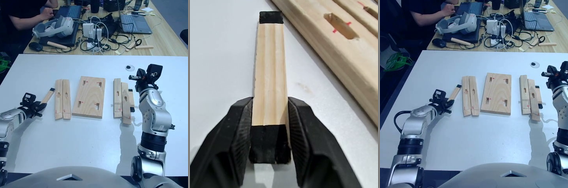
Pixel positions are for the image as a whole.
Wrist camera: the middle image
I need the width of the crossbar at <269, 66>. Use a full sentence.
From the image, the width of the crossbar at <269, 66> is estimated at 2.8 cm.
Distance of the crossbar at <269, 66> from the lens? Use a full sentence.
The crossbar at <269, 66> lies at roughly 11.1 cm from the camera.
